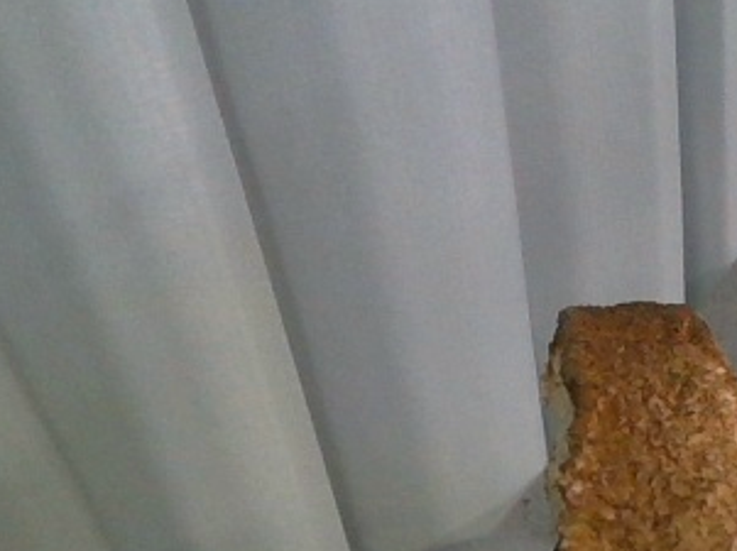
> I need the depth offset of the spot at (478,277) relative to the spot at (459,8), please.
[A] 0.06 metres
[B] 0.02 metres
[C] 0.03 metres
A
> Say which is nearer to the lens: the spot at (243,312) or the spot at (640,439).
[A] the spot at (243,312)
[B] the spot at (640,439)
B
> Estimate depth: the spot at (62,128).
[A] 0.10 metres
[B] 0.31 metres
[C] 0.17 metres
B
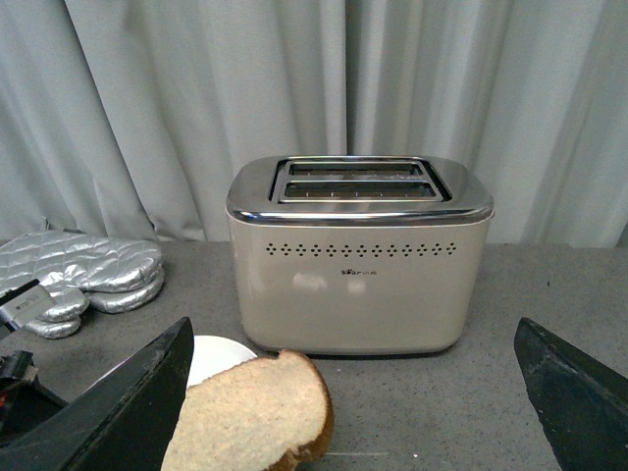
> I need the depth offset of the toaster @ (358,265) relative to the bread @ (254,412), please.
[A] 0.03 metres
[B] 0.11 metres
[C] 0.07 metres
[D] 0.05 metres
C
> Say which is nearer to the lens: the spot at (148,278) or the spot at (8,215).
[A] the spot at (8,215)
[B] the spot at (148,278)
B
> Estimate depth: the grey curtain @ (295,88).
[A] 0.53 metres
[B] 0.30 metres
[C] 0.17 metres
A
